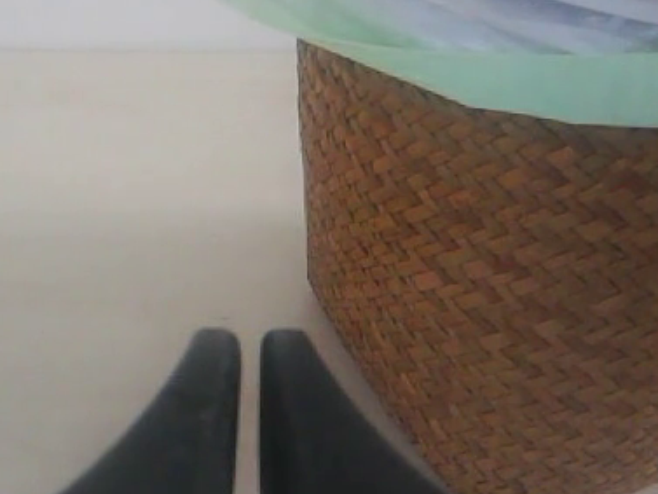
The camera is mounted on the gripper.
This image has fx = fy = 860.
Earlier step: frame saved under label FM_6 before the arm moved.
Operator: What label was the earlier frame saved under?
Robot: It was saved under FM_6.
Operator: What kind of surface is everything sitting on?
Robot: It's a plain, smooth, pale beige surface.
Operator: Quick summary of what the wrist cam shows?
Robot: A brown woven container with a pale green rim or liner at the top stands on the right, with two dark gripper fingers at the bottom over a light surface.
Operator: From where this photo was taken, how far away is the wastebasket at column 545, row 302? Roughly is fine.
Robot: 26 centimetres
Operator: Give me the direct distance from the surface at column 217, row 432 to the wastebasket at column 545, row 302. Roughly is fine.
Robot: 19 centimetres
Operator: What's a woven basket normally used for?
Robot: It's normally used for holding or storing things.
